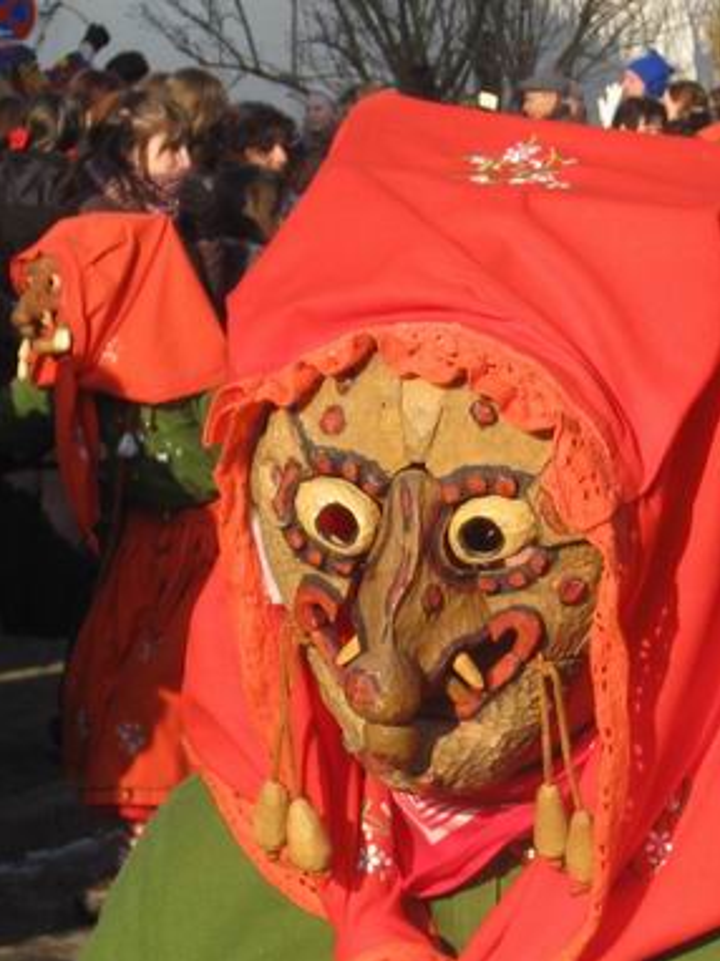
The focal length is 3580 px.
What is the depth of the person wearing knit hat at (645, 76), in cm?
2010.9
